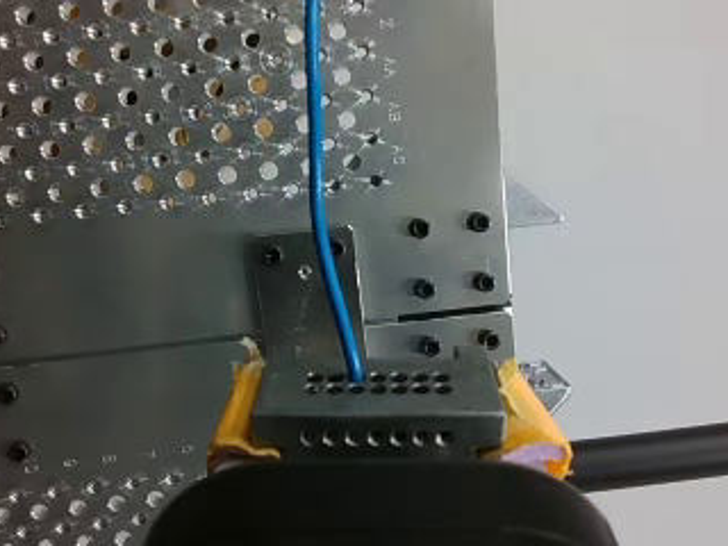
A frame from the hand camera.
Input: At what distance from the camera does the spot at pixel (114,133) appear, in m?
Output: 0.324
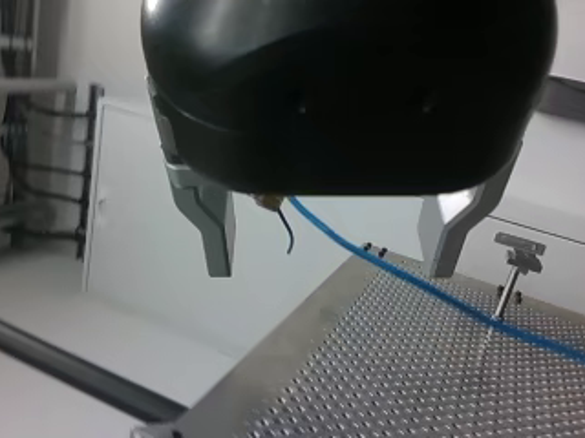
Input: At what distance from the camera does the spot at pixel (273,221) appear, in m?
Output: 1.637
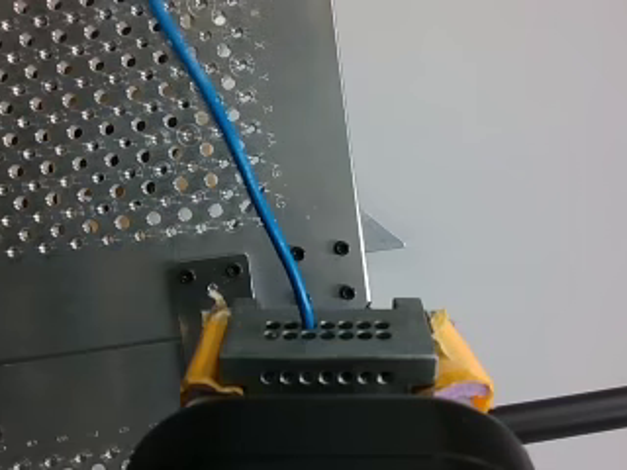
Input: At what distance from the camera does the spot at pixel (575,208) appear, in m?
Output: 0.430
